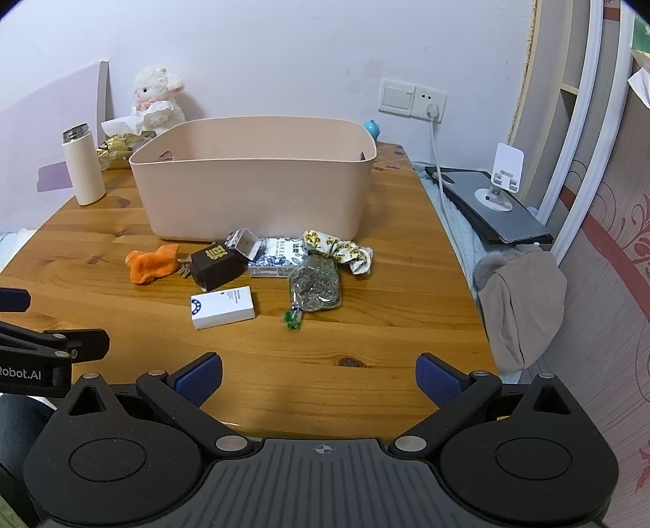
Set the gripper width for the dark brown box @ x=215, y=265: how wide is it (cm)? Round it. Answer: 5 centimeters.
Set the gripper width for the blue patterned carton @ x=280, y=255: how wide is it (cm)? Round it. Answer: 5 centimeters.
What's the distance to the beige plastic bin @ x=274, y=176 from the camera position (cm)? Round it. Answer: 29 centimeters.
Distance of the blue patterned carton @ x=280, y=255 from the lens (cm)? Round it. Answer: 33 centimeters.
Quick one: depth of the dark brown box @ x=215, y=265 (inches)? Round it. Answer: 12 inches.
